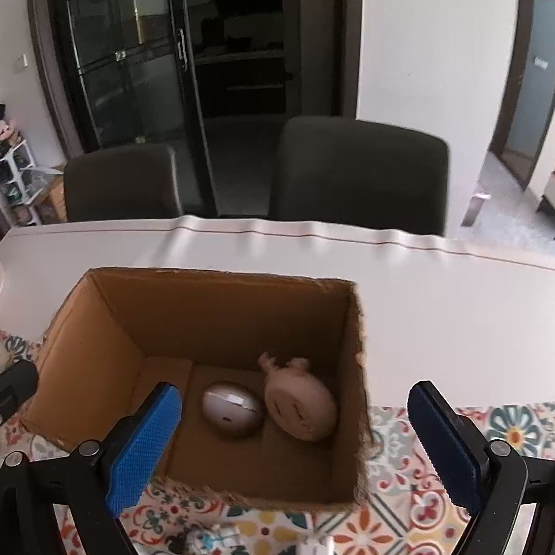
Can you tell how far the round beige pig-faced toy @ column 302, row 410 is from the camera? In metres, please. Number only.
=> 0.233
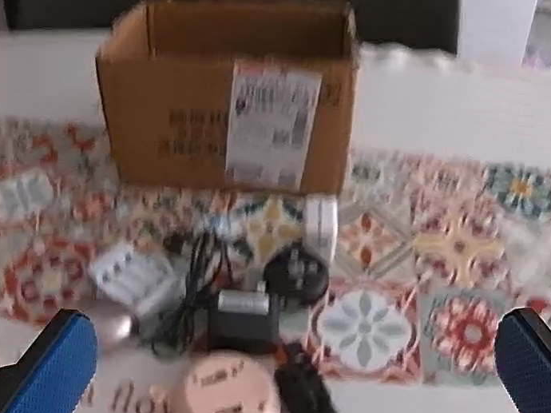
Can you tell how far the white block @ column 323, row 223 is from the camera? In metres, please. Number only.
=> 0.411
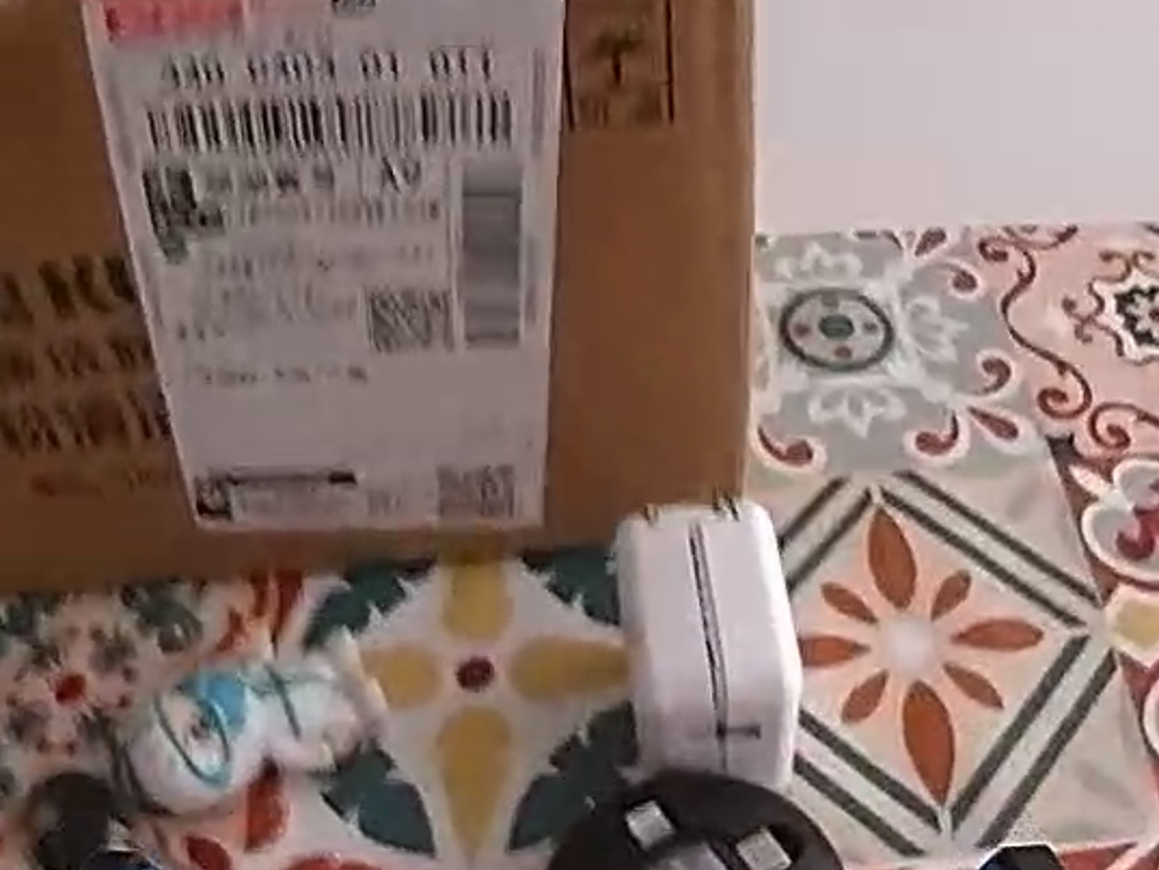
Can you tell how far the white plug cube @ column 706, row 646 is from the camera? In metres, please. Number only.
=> 0.225
